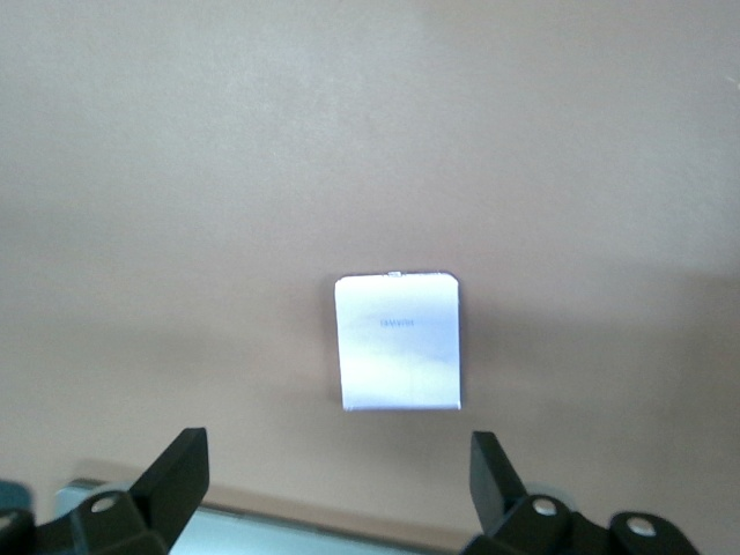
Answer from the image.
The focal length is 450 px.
| the pale lavender-white flip phone distance from viewpoint | 27 cm |
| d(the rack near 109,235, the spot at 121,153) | Not in this picture |
| measured depth of the spot at 470,337 | 28 cm |
